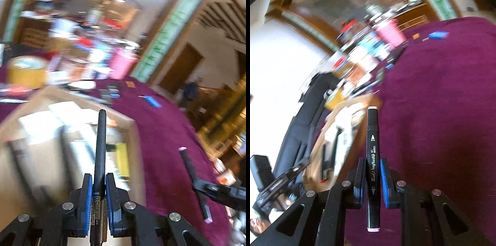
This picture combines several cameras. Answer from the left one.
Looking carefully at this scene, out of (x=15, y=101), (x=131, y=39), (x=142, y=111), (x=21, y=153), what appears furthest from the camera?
(x=131, y=39)

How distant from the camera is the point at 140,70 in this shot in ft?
4.906

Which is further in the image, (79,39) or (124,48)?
(124,48)

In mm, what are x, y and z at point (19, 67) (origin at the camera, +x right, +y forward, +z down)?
(-219, 242, -131)

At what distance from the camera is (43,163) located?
0.173 m

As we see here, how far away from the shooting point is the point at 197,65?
4.473 meters

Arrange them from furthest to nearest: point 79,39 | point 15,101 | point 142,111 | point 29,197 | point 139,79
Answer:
point 139,79 > point 142,111 > point 79,39 > point 15,101 > point 29,197

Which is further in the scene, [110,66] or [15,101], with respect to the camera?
[110,66]

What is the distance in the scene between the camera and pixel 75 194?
0.281 ft

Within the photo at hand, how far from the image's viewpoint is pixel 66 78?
0.344 meters

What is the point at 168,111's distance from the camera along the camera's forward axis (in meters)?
0.725

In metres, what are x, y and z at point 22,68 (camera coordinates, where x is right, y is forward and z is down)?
(-0.212, 0.245, -0.128)

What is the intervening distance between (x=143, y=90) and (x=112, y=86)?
0.818 ft

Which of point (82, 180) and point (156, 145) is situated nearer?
point (82, 180)

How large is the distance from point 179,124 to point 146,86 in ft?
0.978

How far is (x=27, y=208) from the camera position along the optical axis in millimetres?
116

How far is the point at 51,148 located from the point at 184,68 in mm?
5409

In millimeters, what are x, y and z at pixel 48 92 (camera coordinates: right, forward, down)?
(-153, 271, -68)

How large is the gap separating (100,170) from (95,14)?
1.480m

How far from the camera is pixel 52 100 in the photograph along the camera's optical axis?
0.921ft

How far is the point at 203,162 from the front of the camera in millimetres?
531

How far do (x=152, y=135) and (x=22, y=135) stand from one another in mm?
343

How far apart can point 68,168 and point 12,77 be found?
248 mm
